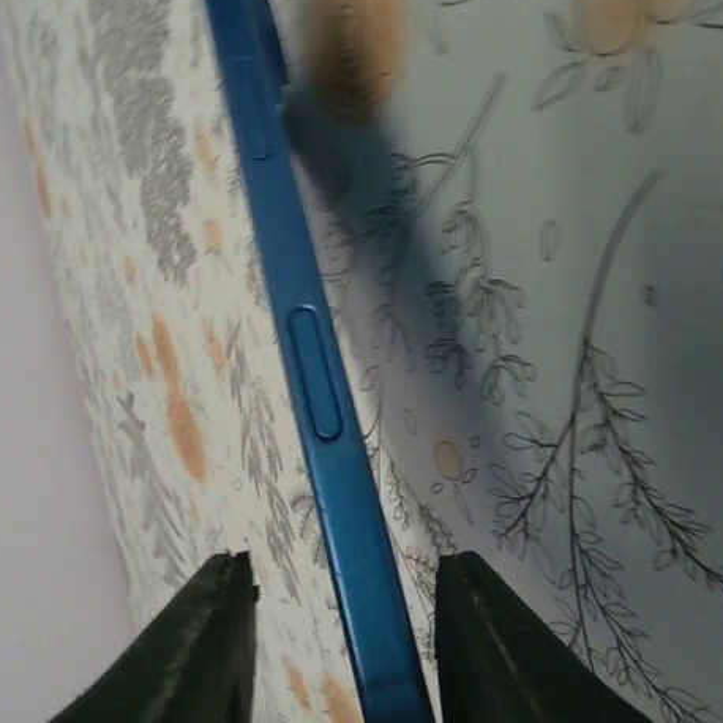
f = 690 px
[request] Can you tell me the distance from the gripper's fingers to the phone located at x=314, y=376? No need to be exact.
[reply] The gap is 0.03 metres.
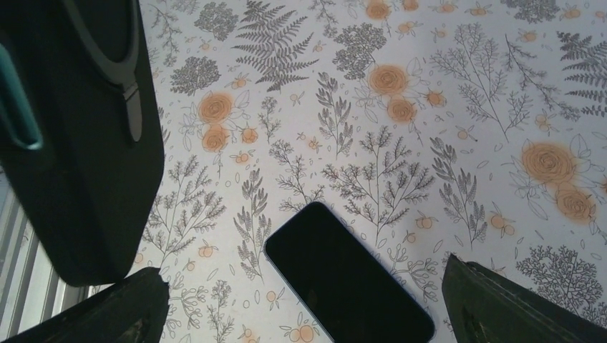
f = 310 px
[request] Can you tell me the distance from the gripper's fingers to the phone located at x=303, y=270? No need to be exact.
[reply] The gap is 0.18 metres.
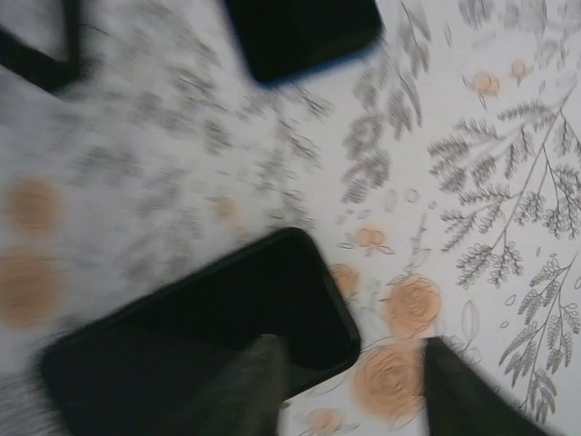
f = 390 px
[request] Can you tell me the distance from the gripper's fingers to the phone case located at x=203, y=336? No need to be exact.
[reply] The gap is 0.12 metres.
